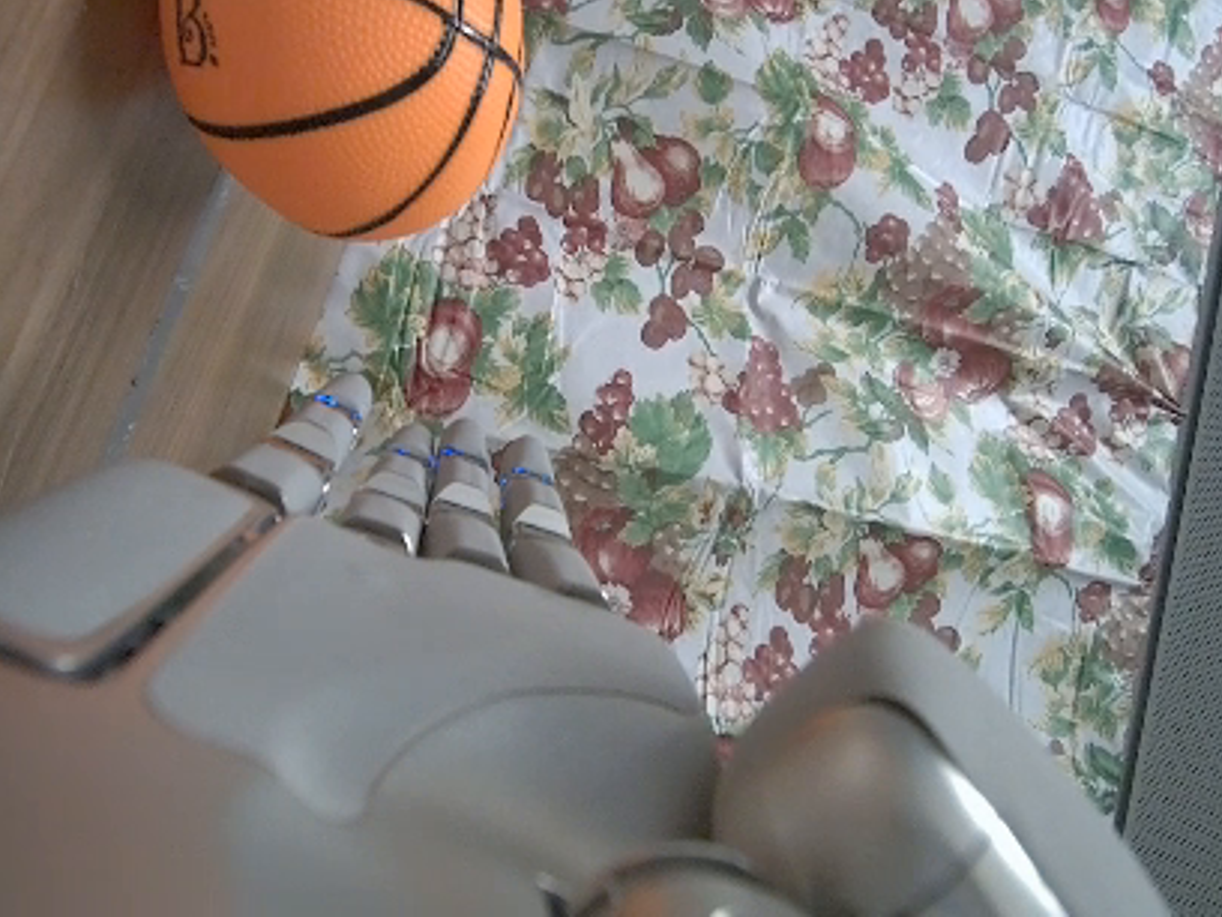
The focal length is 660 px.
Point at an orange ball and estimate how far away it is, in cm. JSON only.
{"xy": [339, 4], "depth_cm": 17.2}
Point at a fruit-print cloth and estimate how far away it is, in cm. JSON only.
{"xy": [813, 277], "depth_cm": 64.5}
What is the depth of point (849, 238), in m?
0.636
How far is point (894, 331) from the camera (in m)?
0.663
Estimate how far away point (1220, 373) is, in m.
1.160
